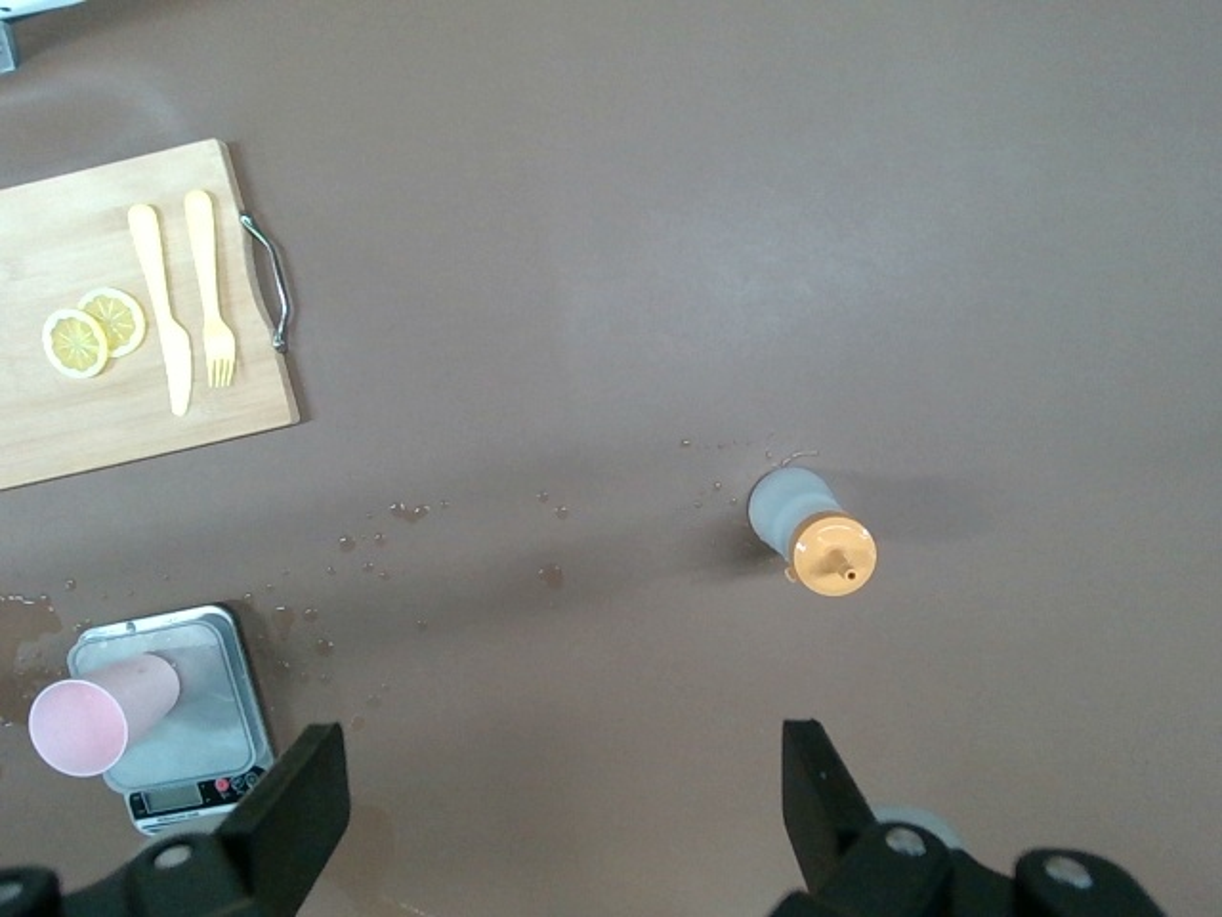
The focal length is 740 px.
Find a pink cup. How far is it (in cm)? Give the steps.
Position in the image: (86, 717)
Edge pixels: (91, 670), (121, 755)
Size in the image = sqrt((121 - 91)^2 + (755 - 670)^2) = 90 px
True size ≈ 6.8 cm
Depth = focal length * true size / size in the image = 740 * 6.8 / 90 = 55.9 cm
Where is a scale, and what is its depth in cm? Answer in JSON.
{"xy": [205, 755], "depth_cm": 65.2}
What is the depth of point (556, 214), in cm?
60.8
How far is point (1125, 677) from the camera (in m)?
0.635
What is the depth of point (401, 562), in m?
0.656
